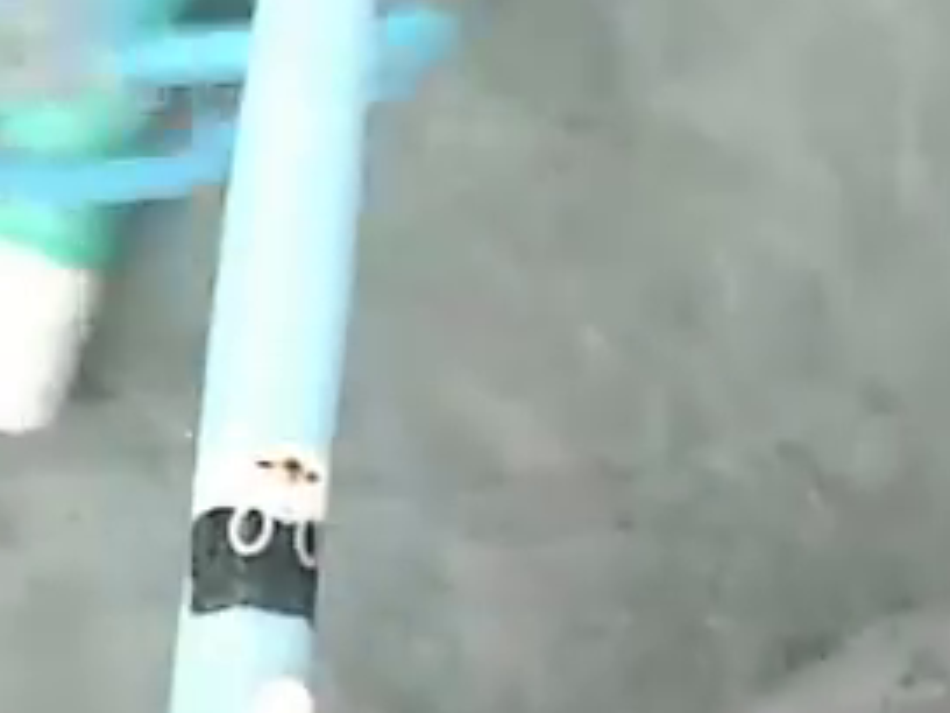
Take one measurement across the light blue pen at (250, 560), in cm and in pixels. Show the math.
Actual size ≈ 1.1 cm
Edge pixels: (194, 555), (319, 568)
Apparent size = sqrt((319 - 194)^2 + (568 - 555)^2) = 126 px
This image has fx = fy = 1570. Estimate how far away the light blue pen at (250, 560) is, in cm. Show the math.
Depth = focal length * actual size / apparent size = 1570 * 1.1 / 126 = 13.7 cm
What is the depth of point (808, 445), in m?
0.22
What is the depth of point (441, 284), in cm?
21.6
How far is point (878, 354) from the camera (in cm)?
22.1
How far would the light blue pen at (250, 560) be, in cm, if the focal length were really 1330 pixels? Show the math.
Depth = focal length * actual size / apparent size = 1330 * 1.1 / 126 = 11.6 cm
